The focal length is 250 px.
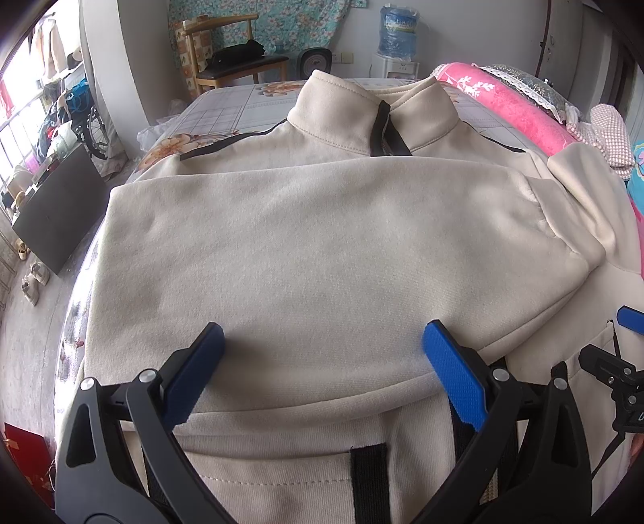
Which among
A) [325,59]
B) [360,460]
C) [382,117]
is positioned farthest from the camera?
[325,59]

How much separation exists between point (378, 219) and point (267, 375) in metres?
0.111

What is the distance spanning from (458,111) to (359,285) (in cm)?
36.5

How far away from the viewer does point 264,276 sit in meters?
0.127

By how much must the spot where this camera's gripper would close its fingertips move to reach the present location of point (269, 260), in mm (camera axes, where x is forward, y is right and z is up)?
(3, -30, 33)

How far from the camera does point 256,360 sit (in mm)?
100

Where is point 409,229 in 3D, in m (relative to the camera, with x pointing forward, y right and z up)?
(0.146, 0.053, 0.017)

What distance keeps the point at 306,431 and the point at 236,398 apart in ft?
0.109

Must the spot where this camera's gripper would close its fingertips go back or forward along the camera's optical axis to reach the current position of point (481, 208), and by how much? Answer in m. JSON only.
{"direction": "forward", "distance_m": 0.026}

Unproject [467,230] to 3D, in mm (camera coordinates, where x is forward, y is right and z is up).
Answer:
(145, 96, 18)

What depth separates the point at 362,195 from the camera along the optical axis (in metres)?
0.164

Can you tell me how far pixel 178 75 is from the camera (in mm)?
1110

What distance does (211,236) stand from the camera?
144 millimetres

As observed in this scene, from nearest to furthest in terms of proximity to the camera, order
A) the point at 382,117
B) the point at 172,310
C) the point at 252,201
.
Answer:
the point at 172,310
the point at 252,201
the point at 382,117

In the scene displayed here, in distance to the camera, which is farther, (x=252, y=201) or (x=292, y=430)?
(x=252, y=201)

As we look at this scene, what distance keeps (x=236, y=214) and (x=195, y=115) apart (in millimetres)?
280

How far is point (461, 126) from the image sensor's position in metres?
0.212

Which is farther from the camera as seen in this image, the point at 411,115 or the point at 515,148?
the point at 515,148

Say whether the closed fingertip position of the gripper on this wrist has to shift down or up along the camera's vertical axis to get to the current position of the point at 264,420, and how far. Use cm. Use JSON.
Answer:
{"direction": "down", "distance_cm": 3.1}

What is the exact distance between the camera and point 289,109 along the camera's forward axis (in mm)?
288

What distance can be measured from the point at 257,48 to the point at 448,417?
4.837 ft

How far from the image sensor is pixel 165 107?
111.7 centimetres

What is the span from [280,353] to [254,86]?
0.479 m

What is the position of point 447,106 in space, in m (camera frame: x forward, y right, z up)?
(0.195, 0.127, 0.154)

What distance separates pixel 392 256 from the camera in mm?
137

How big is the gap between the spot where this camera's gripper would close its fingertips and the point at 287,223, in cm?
6.3
